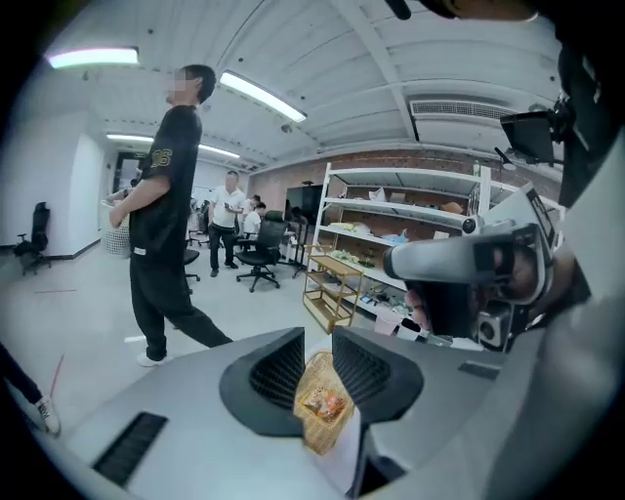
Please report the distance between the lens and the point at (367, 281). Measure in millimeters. About 2298 millimeters.
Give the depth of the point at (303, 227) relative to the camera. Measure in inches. About 122 inches.
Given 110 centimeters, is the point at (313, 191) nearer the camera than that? No.
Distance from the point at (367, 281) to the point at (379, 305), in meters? About 0.56 meters.
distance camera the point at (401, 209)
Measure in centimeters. About 147 centimeters.
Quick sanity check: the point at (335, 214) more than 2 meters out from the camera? Yes.
